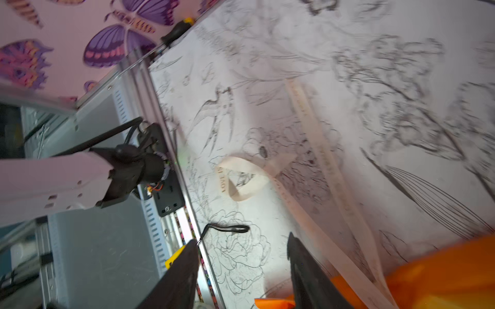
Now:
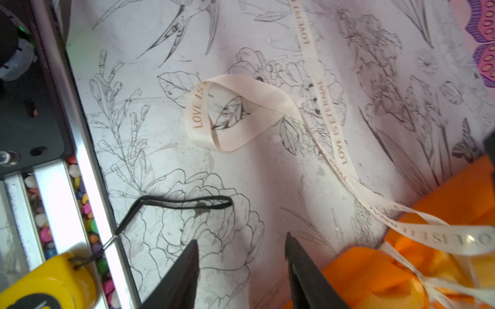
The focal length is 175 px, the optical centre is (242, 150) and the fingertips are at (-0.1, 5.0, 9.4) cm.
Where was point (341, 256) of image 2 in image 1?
[334, 277]
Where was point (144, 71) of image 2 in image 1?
[203, 161]
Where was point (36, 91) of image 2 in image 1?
[172, 181]
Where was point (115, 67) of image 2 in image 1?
[193, 161]
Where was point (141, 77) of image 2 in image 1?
[203, 164]
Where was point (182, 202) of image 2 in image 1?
[224, 227]
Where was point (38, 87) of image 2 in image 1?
[172, 179]
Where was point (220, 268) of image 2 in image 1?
[246, 264]
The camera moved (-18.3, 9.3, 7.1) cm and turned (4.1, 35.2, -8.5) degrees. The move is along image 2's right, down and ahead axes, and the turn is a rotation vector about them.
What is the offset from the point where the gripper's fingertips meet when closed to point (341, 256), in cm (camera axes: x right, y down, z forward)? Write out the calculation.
Match in image 1: (334, 277)
Lens distortion: small
Without the rotation = (334, 277) rotated by (-4.1, -35.2, 8.5) degrees = (201, 289)
Disparity in x = 201 - 341 = -140 px
Pixels from centre = 201 - 242 = -41 px
Depth = (focal length * move right - pixels from centre * move ahead) / disparity = (175 * (-18.3) - (-41) * 7.1) / (-140) = (-3202.5 - (-291.1)) / (-140) = -2911.4 / (-140) = 20.8 cm
Right of the camera ~ 11.8 cm
Down from the camera ~ 11.9 cm
From the fingertips = (right, down, depth) - fingertips = (11.8, 11.9, 20.8) - (-0.1, 5.0, 9.4) = (11.9, 6.9, 11.4) cm
Between the fingers? no
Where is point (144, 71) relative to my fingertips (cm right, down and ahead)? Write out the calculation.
Match in image 1: (203, 161)
Lens distortion: small
Without the rotation = (203, 161) rotated by (-4.1, -35.2, 8.5) degrees = (45, 163)
Disparity in x = 45 - 144 = -99 px
Pixels from centre = 45 - 242 = -197 px
Depth = (focal length * move right - pixels from centre * move ahead) / disparity = (175 * (-18.3) - (-197) * 7.1) / (-99) = (-3202.5 - (-1398.7)) / (-99) = -1803.8 / (-99) = 18.2 cm
Right of the camera ~ -10.3 cm
Down from the camera ~ -7.7 cm
From the fingertips = (right, down, depth) - fingertips = (-10.3, -7.7, 18.2) - (-0.1, 5.0, 9.4) = (-10.2, -12.7, 8.8) cm
Between the fingers? no
